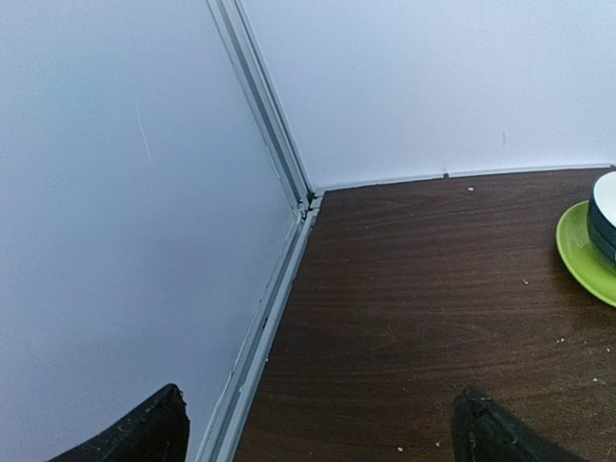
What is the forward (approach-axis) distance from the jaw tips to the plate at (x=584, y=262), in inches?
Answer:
~5.4 inches
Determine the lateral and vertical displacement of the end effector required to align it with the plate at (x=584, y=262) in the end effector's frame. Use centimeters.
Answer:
24.2 centimeters to the right; 2.4 centimeters down
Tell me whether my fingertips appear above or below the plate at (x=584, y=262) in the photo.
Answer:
below
